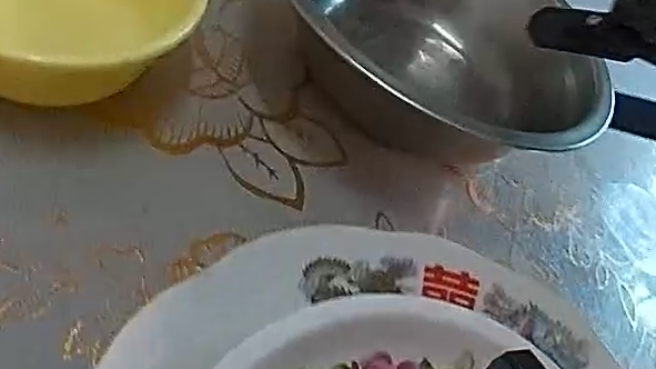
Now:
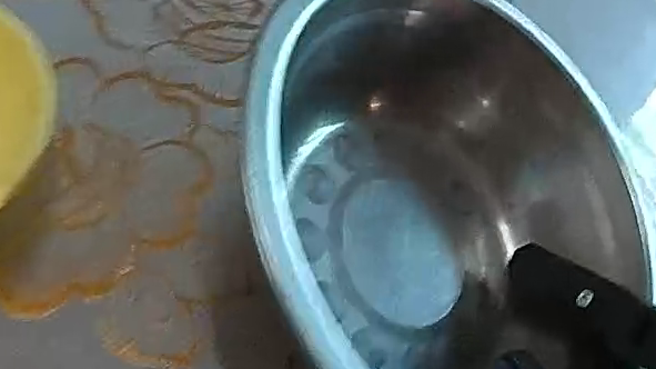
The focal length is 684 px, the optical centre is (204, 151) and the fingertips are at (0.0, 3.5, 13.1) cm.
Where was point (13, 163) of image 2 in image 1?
[175, 25]
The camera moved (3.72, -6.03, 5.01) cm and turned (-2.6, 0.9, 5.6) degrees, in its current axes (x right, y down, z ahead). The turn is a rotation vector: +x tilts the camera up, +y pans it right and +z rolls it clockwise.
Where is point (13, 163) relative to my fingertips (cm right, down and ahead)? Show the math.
Same point in image 1: (175, 25)
Lens distortion: small
Without the rotation = (175, 25) rotated by (2.6, -0.9, -5.6) degrees = (150, -3)
Parallax in y = -3 - 163 = -166 px
Pixels from centre = -3 - 151 = -154 px
Depth = (focal length · move down - pixels from centre · move ahead) / parallax = (684 · (-6.03) - (-154) · 5.01) / (-166) = (-4124.52 - (-771.54)) / (-166) = -3352.98 / (-166) = 20.2 cm
Right of the camera ≈ -5.8 cm
Down from the camera ≈ 0.4 cm
Offset = (right, down, depth) - fingertips = (-5.8, 0.4, 20.2) - (0.0, 3.5, 13.1) = (-5.8, -3.1, 7.1) cm
Would the fingertips close on that exact spot? no
